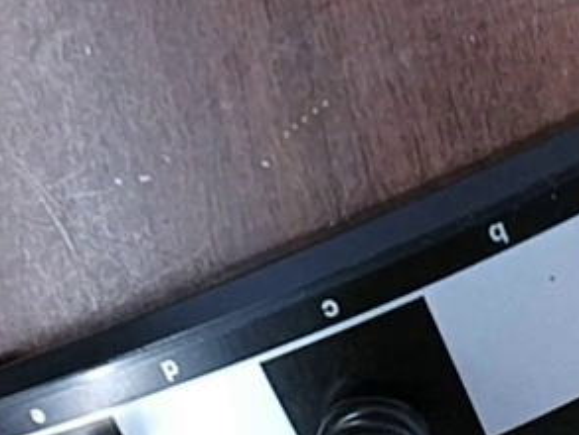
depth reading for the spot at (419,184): 0.128 metres.
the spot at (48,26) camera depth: 0.131 metres.
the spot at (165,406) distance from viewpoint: 0.122 metres.
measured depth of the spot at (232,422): 0.121 metres.
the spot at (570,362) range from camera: 0.114 metres.
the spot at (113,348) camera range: 0.122 metres.
